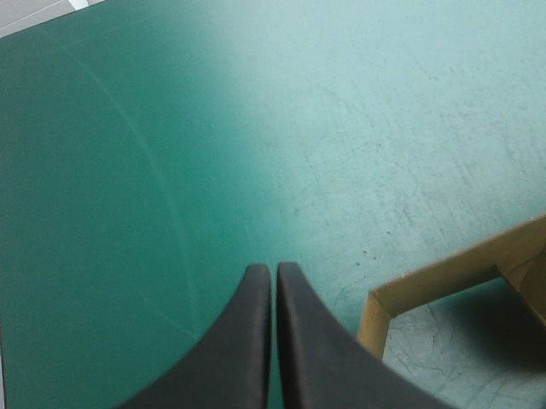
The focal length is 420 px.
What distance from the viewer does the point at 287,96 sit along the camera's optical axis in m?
0.48

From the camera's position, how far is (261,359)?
0.07 meters

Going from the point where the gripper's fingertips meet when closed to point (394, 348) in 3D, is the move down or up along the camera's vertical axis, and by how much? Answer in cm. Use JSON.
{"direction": "down", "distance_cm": 11.2}

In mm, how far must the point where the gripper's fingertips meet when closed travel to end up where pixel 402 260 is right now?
304

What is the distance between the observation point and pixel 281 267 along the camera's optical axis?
0.363 ft

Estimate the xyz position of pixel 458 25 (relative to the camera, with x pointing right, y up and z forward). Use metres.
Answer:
(0.213, 0.180, 0.481)

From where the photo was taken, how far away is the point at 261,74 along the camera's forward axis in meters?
0.50

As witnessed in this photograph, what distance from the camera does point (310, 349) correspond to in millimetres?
75

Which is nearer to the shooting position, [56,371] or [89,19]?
[56,371]

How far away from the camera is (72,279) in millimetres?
440

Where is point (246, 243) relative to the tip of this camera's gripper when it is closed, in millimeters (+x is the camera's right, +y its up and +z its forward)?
(-25, -29, 306)

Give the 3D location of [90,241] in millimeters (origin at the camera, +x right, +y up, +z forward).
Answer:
(-191, -62, 453)

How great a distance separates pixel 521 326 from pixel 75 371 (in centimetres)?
40.6

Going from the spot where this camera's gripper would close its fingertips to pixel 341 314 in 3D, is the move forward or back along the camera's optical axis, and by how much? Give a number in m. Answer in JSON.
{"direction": "forward", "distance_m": 0.268}

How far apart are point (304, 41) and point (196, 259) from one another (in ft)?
0.93

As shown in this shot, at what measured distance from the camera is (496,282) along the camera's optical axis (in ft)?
1.24

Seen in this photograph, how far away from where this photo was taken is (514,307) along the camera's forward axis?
1.212ft

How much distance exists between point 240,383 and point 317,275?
348mm

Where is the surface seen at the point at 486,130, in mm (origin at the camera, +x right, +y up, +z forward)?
(220, 54, 432)

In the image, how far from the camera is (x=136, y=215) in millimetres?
456

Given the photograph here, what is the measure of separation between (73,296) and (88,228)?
2.78 inches

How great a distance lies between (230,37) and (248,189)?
20.4cm

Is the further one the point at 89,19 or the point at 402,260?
the point at 89,19

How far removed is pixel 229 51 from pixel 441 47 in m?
0.24
